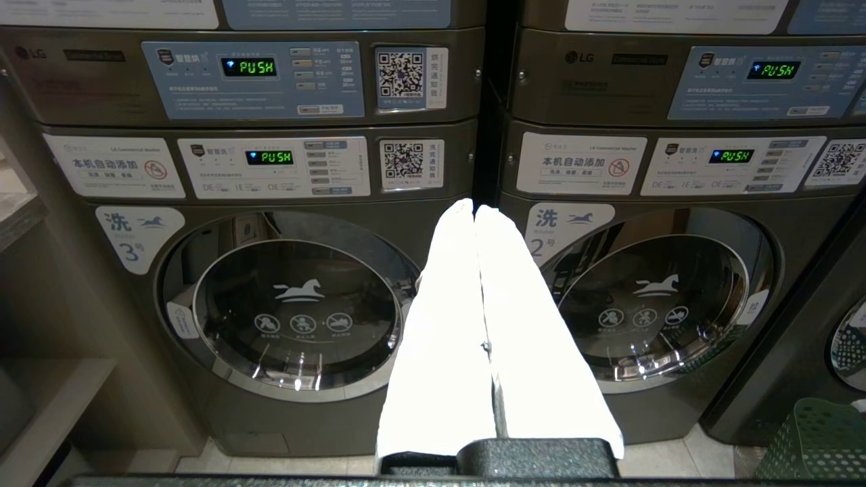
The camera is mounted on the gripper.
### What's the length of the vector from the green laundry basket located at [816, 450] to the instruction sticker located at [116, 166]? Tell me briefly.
Roughly 155.0 cm in a straight line.

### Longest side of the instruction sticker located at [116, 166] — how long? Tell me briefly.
18.3 cm or so.

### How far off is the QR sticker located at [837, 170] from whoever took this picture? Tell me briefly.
Depth: 74.4 cm.

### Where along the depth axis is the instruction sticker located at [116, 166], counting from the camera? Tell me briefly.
68.9 cm.

